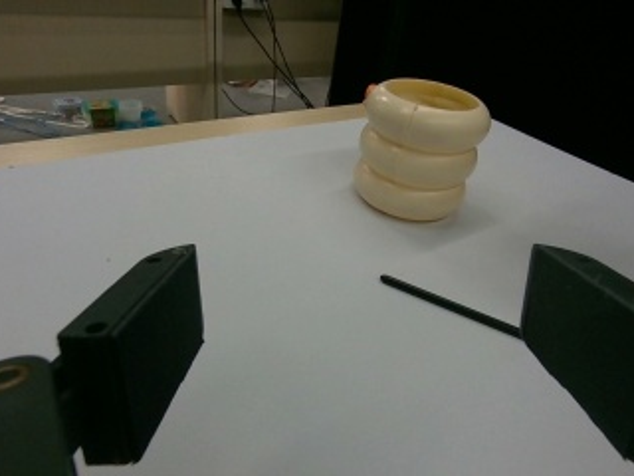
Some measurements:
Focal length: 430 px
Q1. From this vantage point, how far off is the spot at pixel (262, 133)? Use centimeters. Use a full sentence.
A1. The camera is separated from the spot at pixel (262, 133) by 49.0 centimeters.

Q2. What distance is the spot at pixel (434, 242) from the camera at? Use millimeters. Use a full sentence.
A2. The range from the camera to the spot at pixel (434, 242) is 353 millimeters.

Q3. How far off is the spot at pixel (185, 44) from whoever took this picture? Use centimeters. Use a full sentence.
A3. The estimated depth of the spot at pixel (185, 44) from the camera is 148.8 centimeters.

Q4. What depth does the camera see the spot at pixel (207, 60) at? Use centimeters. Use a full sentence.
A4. In this image, the depth of the spot at pixel (207, 60) is roughly 154.2 centimeters.

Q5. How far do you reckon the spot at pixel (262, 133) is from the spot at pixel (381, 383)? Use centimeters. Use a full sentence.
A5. From the spot at pixel (262, 133) to the spot at pixel (381, 383) it is 33.8 centimeters.

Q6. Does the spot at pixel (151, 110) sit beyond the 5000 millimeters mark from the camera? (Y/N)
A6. N

